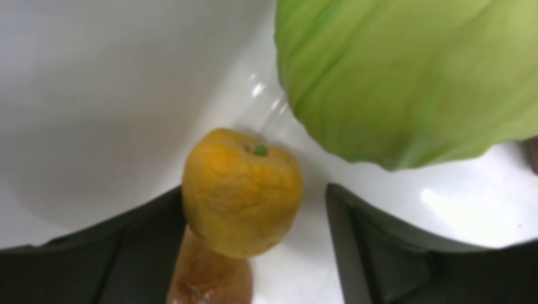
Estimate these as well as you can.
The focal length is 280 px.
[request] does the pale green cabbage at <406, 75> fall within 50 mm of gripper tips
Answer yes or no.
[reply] no
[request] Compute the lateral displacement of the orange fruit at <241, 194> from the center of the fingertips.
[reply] left: 5 mm
